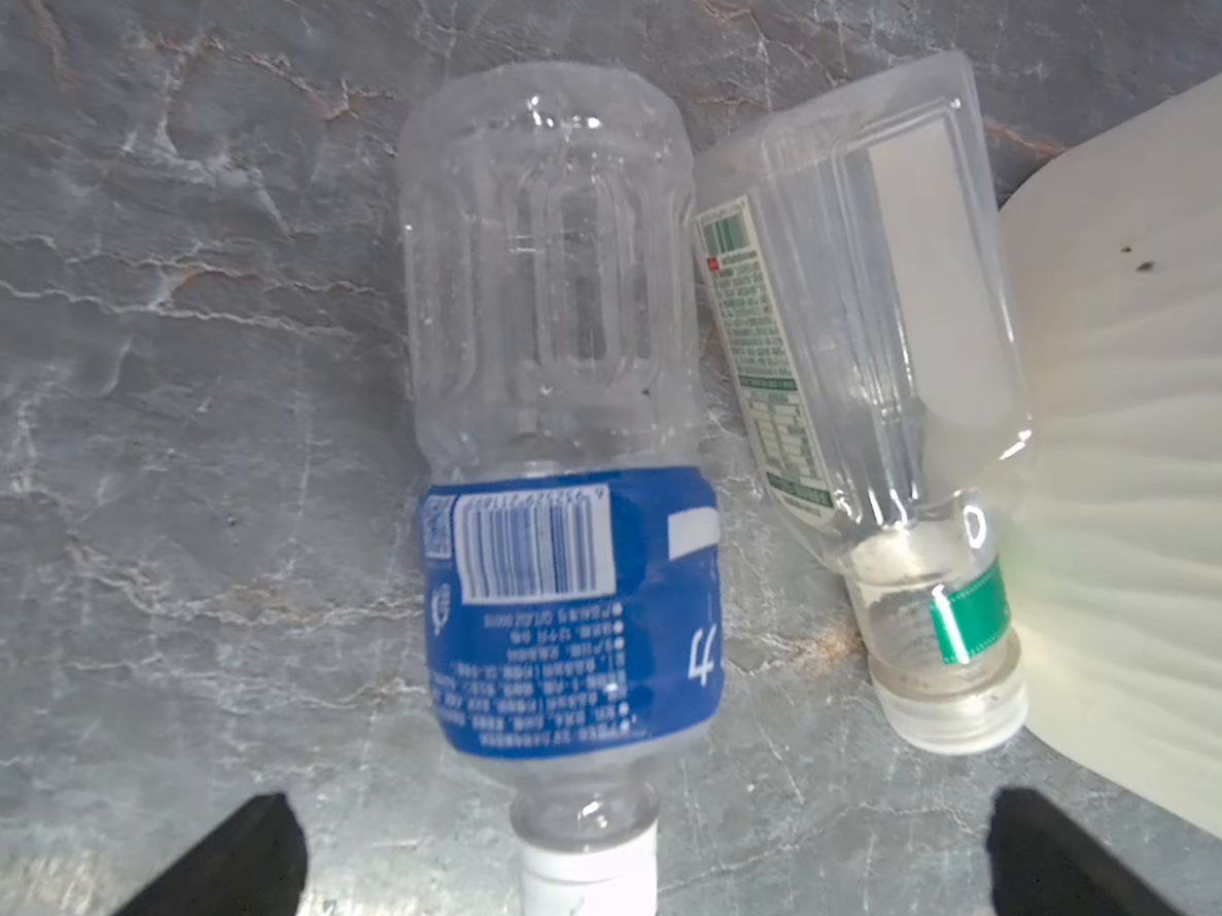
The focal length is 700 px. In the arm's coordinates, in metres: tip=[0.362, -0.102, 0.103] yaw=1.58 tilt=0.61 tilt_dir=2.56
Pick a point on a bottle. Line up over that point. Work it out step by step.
Bottle: at (546, 157)
Spot straight below the gripper: (563, 758)
Error right in the picture ≈ -0.003 m
Error up in the picture ≈ 0.100 m
Picture right, in the arm's axes = (cos(yaw), sin(yaw)) = (cos(1.58), sin(1.58)) = (-0.009, 1.000)
Picture up, in the arm's axes = (-sin(yaw), cos(yaw)) = (-1.000, -0.009)
Move = error right · picture right + error up · picture up = -0.003 · (-0.009, 1.000) + 0.100 · (-1.000, -0.009) = (-0.100, -0.004) m
Goal = tip + move = (0.362, -0.102) + (-0.100, -0.004) = (0.262, -0.106) m
Length of the move = √((-0.100)² + (-0.004)²) = 0.100 m
Lined up before the move (within 0.02 m)? 0.100 ≥ 0.02, so no
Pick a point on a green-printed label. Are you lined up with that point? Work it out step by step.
Green-printed label: at (971, 612)
Spot straight below the gripper: (563, 758)
Error right in the picture ≈ 0.112 m
Error up in the picture ≈ 0.013 m
Picture right, in the arm's axes = (cos(yaw), sin(yaw)) = (cos(1.58), sin(1.58)) = (-0.009, 1.000)
Picture up, in the arm's axes = (-sin(yaw), cos(yaw)) = (-1.000, -0.009)
Move = error right · picture right + error up · picture up = 0.112 · (-0.009, 1.000) + 0.013 · (-1.000, -0.009) = (-0.014, 0.112) m
Goal = tip + move = (0.362, -0.102) + (-0.014, 0.112) = (0.348, 0.010) m
Length of the move = √((-0.014)² + 0.112²) = 0.113 m
Lined up (within 0.02 m)? 0.113 ≥ 0.02, so no
